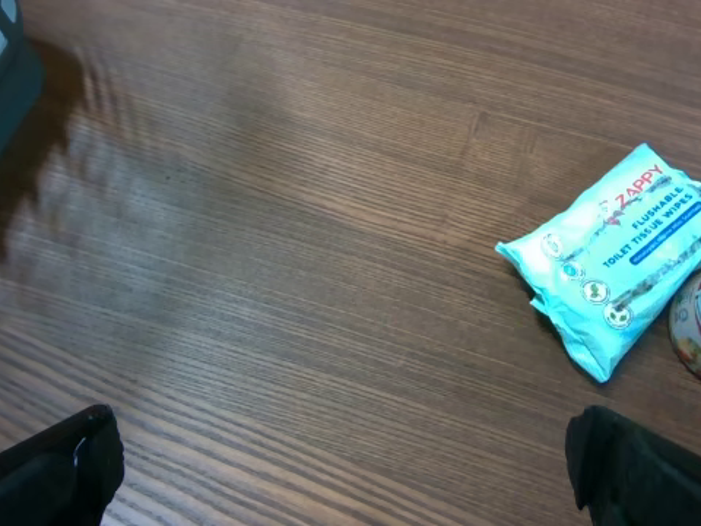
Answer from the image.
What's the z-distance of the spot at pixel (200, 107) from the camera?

11.9 inches.

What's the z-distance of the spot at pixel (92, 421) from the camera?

3.4 inches.

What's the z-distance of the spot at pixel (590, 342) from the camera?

9.3 inches.

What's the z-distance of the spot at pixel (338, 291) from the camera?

10.5 inches.

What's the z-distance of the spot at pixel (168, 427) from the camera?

9.6 inches.

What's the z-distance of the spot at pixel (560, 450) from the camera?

9.5 inches.

